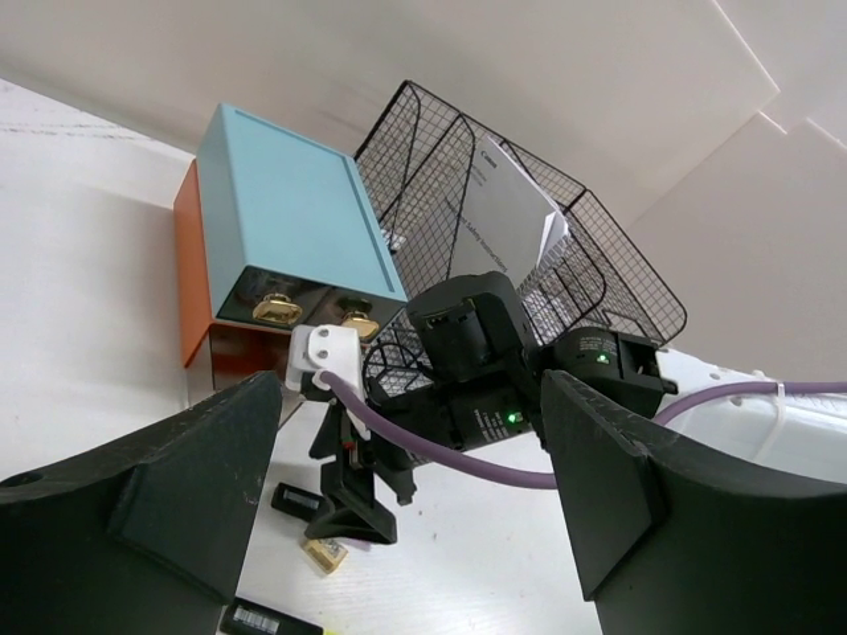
To find the gold knob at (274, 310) in a copy of this photo rotated 180 degrees, should you look on the right or left?
right
Tearing strips off a print of this image starting at its top, which of the gold knob or the barcoded eraser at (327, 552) is torn away first?
the gold knob
Is the gold knob lost if only the right half of the frame is kept?
yes
Sorting by position in the frame with the lowest in the image listed first, which of the barcoded eraser or the gold knob comes first?
the barcoded eraser
